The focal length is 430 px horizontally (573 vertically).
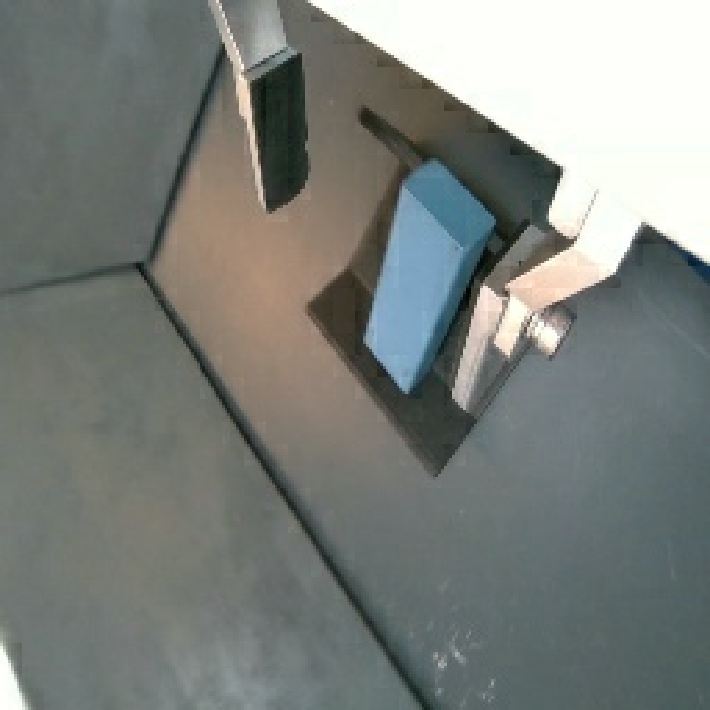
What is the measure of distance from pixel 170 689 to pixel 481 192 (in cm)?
33.3

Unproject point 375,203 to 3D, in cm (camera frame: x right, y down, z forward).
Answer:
(2.0, -7.9, 30.3)

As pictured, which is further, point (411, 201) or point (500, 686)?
point (500, 686)

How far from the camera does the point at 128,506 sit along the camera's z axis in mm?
349

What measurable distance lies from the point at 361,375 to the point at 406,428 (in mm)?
38

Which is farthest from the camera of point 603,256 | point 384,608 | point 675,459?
point 384,608

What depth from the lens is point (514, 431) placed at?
0.271 meters

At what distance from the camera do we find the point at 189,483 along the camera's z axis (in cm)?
35.7

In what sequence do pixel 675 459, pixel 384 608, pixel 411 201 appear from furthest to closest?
1. pixel 384 608
2. pixel 675 459
3. pixel 411 201

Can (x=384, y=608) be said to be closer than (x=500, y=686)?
No

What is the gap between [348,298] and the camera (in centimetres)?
30.0

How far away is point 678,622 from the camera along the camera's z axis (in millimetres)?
237

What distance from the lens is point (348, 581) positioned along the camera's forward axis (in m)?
0.344

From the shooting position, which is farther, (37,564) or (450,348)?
(37,564)

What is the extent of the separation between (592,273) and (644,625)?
0.774 feet

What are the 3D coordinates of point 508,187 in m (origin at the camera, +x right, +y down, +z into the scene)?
(0.098, -0.076, 0.260)

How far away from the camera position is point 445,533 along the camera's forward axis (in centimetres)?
30.0

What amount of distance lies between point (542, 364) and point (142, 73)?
1.144ft

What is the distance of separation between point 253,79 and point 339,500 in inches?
10.22

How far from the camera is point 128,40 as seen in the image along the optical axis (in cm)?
34.1

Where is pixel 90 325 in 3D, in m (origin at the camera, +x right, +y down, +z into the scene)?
(-0.241, -0.020, 0.404)

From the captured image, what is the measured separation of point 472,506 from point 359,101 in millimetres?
223

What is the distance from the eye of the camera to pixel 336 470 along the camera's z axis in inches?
13.36
